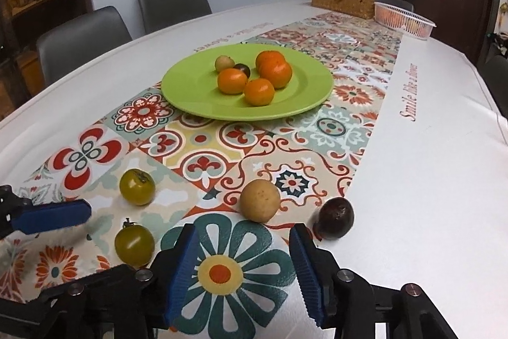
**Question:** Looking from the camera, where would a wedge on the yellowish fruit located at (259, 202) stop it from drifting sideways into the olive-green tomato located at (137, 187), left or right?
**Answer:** left

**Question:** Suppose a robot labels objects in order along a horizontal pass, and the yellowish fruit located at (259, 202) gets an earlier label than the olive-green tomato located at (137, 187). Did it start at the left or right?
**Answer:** right

